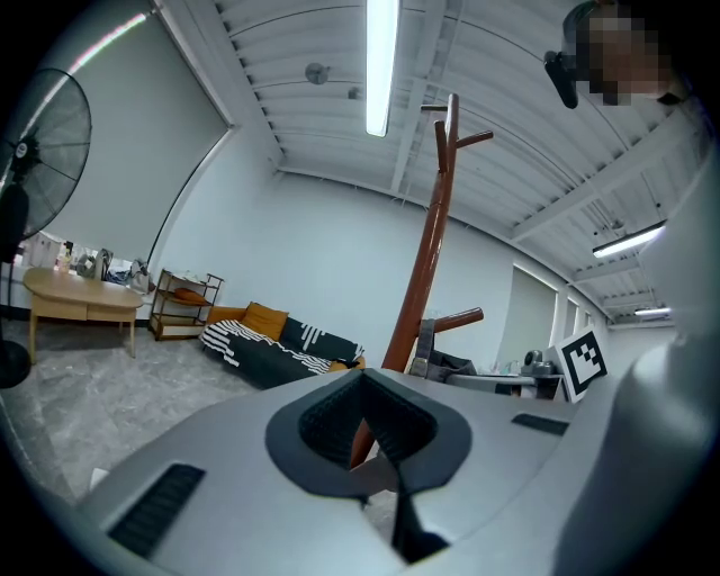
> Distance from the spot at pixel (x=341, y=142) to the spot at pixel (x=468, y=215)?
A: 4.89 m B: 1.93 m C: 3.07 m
B
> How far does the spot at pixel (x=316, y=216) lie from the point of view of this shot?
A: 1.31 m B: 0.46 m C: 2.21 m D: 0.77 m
C
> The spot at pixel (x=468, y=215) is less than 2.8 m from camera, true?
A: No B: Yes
B
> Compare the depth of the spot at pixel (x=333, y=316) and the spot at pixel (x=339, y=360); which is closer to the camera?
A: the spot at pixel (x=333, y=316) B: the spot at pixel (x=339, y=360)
B
